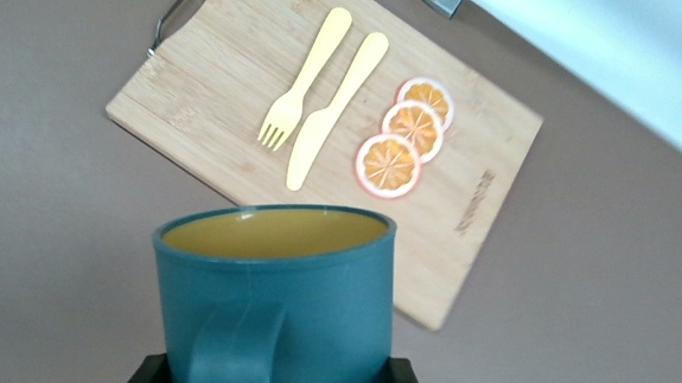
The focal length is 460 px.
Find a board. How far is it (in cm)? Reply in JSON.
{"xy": [220, 59], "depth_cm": 39.4}
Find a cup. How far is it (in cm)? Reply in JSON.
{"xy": [276, 344], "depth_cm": 11.9}
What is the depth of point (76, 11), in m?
0.395
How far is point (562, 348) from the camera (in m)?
0.423
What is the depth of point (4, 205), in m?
0.351
